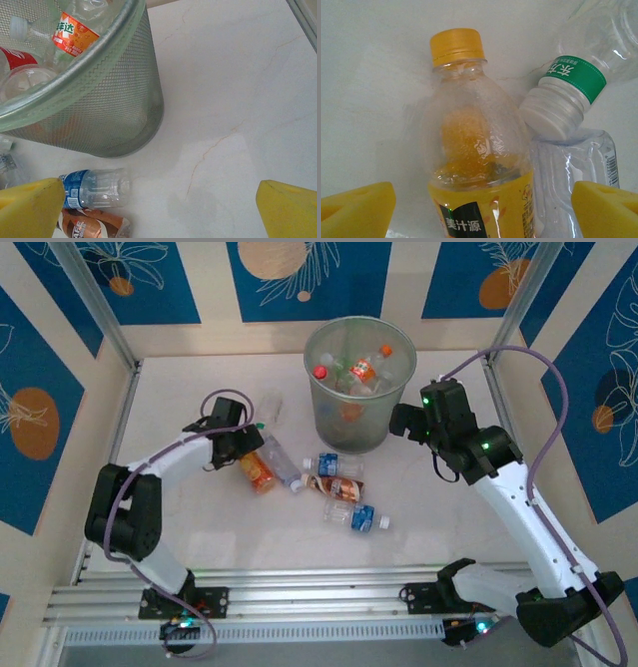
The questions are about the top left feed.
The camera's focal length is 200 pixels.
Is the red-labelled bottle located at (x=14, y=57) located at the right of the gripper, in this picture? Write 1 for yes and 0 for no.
0
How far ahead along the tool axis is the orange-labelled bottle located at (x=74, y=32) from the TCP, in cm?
approximately 19.7 centimeters
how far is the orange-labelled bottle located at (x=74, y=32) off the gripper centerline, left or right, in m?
left 0.108 meters
